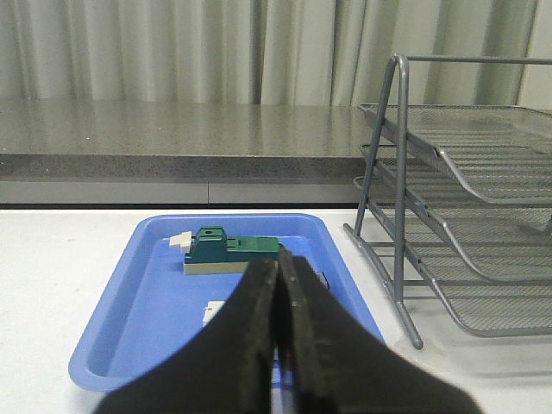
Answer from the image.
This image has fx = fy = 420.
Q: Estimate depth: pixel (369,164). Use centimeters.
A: approximately 56.1 centimeters
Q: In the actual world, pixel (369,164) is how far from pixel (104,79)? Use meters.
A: approximately 0.965 meters
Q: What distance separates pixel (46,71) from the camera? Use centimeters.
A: approximately 120.6 centimeters
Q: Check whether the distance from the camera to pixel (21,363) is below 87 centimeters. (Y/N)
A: Y
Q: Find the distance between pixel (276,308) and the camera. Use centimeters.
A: approximately 10.6 centimeters
